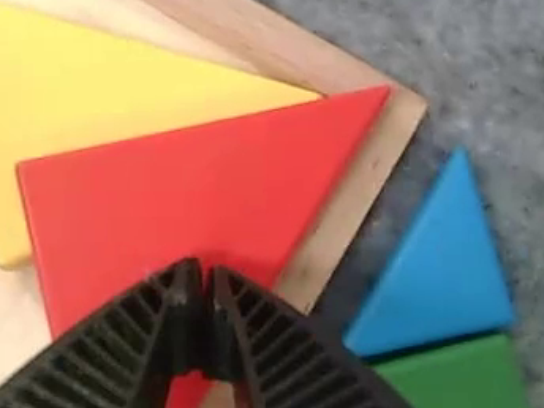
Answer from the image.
From the lens, the yellow triangle at (37, 92) is about 14 cm away.
The actual distance between pixel (70, 127) and the blue triangle at (438, 266) is close to 8 cm.
Straight-line distance, the red triangle at (211, 187) to the yellow triangle at (37, 92): 4 cm.
The blue triangle at (438, 266) sits 14 cm from the camera.
The z-distance from the camera to pixel (494, 105) is 15 cm.
The camera is separated from pixel (271, 362) by 11 cm.
